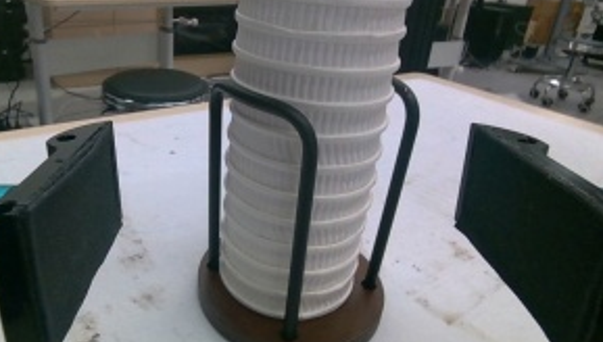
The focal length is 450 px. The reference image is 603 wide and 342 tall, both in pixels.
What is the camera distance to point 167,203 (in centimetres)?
34.8

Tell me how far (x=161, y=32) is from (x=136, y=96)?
2.919 ft

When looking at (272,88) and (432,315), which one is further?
(432,315)

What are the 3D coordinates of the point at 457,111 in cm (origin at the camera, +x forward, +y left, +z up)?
(64.9, -21.3, 8.3)

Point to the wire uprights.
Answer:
(305, 197)

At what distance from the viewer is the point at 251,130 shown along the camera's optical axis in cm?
20.2

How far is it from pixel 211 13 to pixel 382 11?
2810 mm

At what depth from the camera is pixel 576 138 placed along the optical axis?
23.71 inches

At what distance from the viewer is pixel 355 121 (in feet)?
0.652

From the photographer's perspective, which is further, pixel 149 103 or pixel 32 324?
pixel 149 103

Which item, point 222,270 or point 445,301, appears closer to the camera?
point 222,270

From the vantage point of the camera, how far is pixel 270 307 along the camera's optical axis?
0.772ft

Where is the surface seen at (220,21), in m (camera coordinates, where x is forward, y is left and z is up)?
(2.826, 0.525, 0.962)

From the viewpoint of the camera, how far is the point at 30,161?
379 mm

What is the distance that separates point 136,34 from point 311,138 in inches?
77.07

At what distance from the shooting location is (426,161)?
0.478 meters

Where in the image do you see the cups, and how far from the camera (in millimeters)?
(316, 103), 188 millimeters

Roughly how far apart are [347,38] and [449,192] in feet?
0.907

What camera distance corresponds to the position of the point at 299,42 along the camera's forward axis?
0.586 feet
